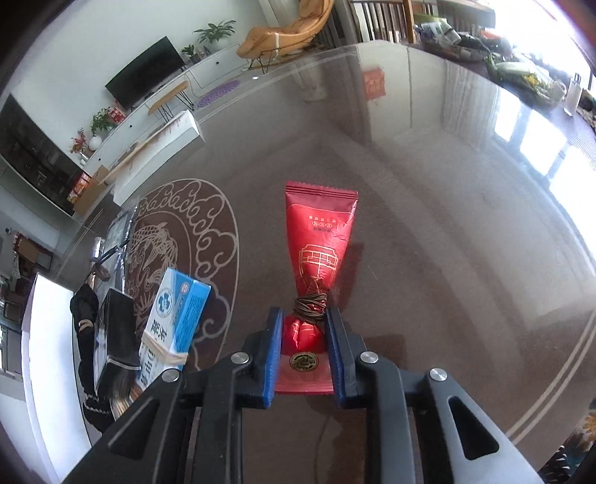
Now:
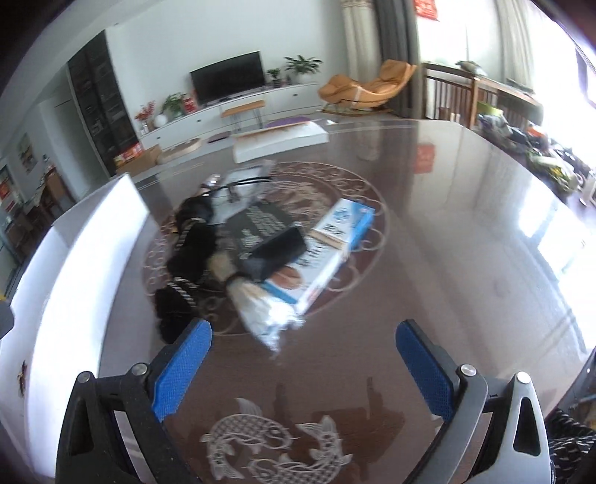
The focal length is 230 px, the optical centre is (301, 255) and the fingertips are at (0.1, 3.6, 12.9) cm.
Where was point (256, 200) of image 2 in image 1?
[121, 273]
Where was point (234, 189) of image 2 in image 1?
[102, 267]
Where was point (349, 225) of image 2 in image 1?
[170, 320]
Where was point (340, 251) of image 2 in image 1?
[164, 363]
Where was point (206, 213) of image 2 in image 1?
[90, 309]
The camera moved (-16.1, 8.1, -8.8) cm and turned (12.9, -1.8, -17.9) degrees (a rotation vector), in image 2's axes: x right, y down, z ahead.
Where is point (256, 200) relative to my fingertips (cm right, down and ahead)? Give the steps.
Match in image 1: (121, 273)
Lens distortion: too large to triangulate
Estimated depth: about 32.0 cm
Right of the camera: about -6.4 cm
Down from the camera: about -8.0 cm
From the fingertips = (right, down, depth) - fingertips = (-6.4, -8.0, 32.0) - (0.1, 3.6, 12.9) = (-6.5, -11.6, 19.1) cm
Between the fingers? no
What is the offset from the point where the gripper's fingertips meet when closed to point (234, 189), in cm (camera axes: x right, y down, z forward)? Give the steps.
Match in image 1: (102, 267)
Lens distortion: too large to triangulate
Estimated depth: about 31.4 cm
Right of the camera: about -9.7 cm
Down from the camera: about -9.6 cm
From the fingertips = (right, down, depth) - fingertips = (-9.7, -9.6, 31.4) - (0.1, 3.6, 12.9) = (-9.8, -13.2, 18.5) cm
Between the fingers? no
